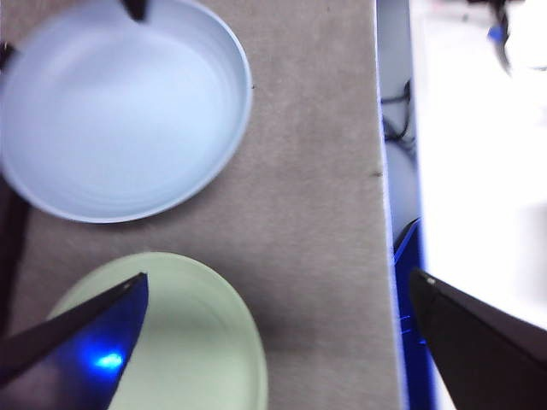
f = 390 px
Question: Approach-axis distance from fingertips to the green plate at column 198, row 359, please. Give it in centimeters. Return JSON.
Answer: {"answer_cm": 13.9}

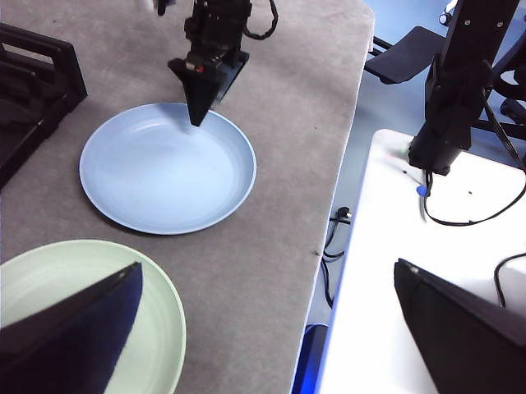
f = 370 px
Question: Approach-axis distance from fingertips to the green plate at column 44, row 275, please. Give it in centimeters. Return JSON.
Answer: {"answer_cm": 19.3}

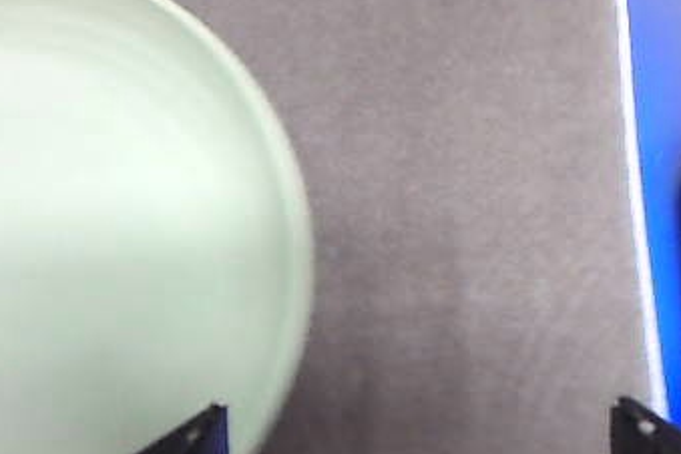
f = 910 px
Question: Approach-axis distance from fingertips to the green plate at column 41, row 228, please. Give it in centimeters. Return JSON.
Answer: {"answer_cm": 14.3}

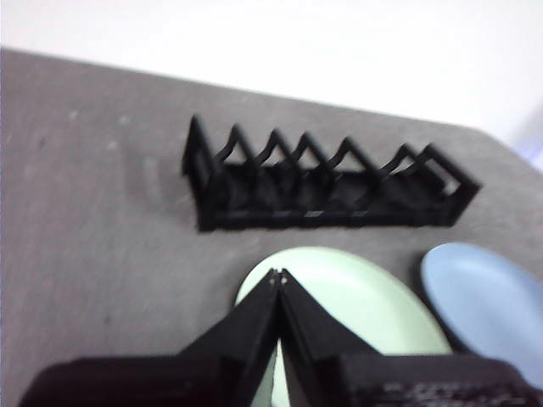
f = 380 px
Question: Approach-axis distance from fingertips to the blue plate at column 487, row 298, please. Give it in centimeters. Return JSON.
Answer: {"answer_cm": 28.6}

